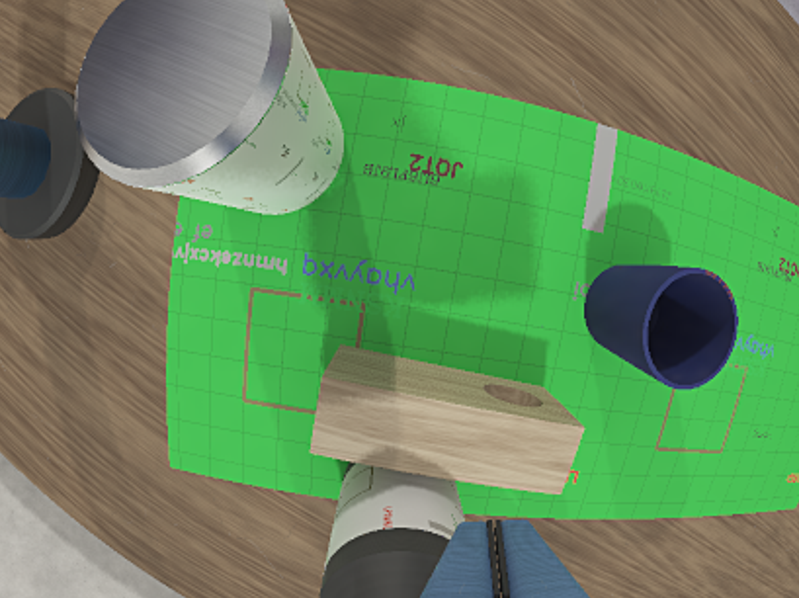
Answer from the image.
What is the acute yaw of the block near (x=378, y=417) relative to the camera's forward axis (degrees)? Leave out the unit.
77

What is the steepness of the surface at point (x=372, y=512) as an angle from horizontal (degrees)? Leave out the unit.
90

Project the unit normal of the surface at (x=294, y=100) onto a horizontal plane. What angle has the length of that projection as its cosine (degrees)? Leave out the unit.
0

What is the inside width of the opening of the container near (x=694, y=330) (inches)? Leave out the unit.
1.9

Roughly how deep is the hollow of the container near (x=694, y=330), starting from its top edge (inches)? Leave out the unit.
2.5

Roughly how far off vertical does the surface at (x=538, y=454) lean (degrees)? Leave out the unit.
90

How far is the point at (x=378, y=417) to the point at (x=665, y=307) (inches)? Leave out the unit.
6.5

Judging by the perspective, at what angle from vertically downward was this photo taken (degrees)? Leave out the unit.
6

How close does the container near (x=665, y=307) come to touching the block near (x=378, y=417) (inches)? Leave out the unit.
1.4

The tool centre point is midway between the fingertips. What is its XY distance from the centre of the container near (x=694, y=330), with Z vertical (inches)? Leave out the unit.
4.2

